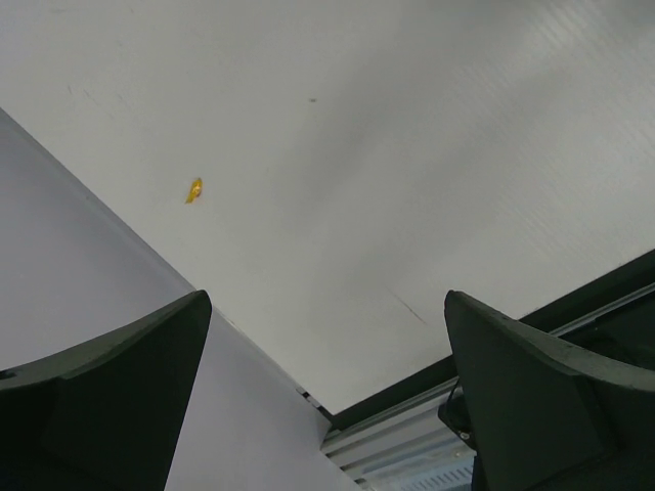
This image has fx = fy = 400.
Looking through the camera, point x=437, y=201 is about 34.6 centimeters away.
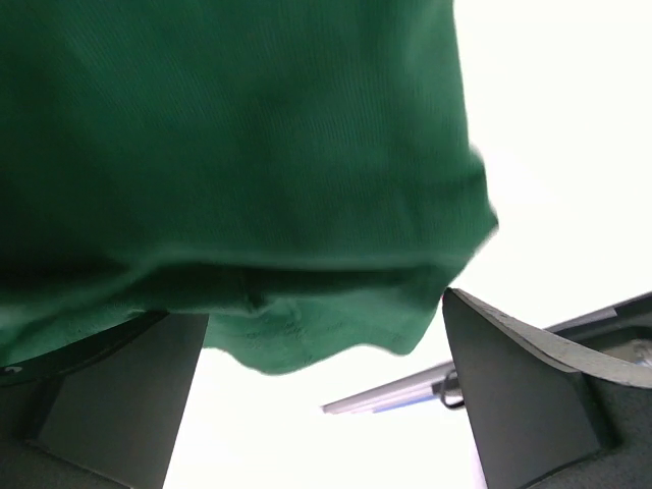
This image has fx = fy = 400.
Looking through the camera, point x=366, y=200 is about 10.8 centimeters away.
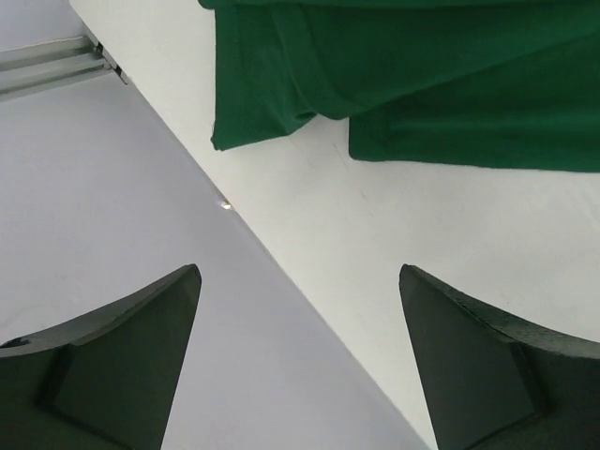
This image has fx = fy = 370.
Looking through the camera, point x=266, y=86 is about 25.1 centimeters away.
